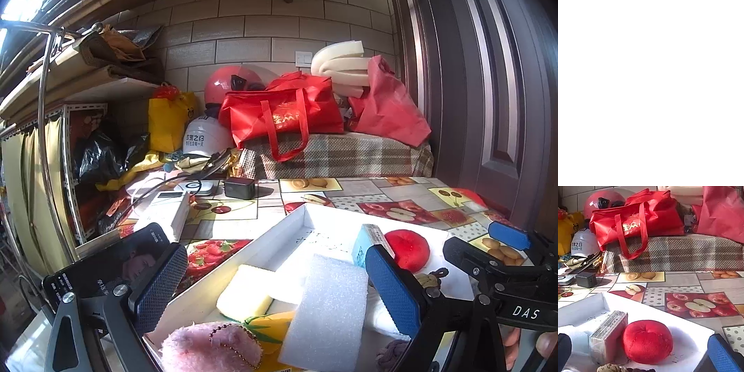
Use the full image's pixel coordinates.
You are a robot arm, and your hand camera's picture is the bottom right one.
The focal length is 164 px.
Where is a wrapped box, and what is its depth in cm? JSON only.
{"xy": [608, 335], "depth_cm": 19.0}
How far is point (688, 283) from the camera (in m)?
0.470
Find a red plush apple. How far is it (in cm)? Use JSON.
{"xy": [647, 342], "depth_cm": 18.6}
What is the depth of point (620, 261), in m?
0.743
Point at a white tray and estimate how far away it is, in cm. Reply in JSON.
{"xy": [683, 333], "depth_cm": 22.9}
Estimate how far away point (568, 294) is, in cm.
45.4
